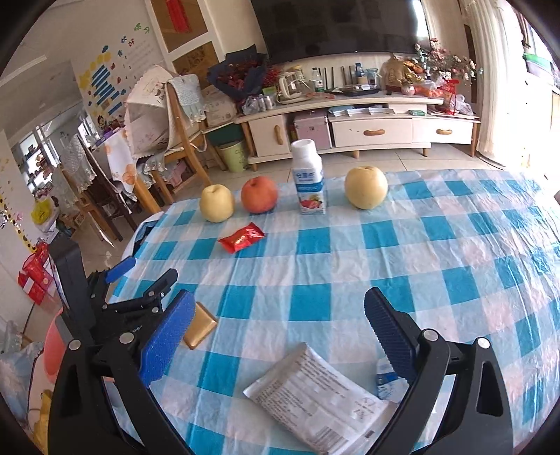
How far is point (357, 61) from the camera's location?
3.661 ft

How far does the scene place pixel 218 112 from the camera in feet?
4.654

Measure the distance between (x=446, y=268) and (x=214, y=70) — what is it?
1.699 metres

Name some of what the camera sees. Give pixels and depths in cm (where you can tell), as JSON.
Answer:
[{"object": "pink bin", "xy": [54, 350]}, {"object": "small crumpled blue-white wrapper", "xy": [386, 379], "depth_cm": 17.4}, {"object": "white printed sachet", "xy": [314, 395], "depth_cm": 17.1}]

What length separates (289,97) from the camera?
47.14 inches

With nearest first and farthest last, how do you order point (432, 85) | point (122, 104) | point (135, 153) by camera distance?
point (432, 85), point (135, 153), point (122, 104)

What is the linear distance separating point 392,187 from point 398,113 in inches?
43.59

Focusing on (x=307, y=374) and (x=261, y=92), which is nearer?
(x=307, y=374)

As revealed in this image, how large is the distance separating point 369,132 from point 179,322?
1.445 metres

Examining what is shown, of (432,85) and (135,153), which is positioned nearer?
(432,85)

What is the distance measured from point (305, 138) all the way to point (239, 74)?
2.135 feet

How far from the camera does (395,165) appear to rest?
123.0cm

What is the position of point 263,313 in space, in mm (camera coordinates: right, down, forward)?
(-24, 112, 282)

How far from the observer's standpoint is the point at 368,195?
13.47 inches

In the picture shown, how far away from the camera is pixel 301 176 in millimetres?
351

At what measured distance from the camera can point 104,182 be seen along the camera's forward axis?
1.056m

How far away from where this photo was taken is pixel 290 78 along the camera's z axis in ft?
3.827

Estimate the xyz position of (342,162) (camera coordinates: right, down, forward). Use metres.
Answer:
(0.420, -0.480, 1.403)
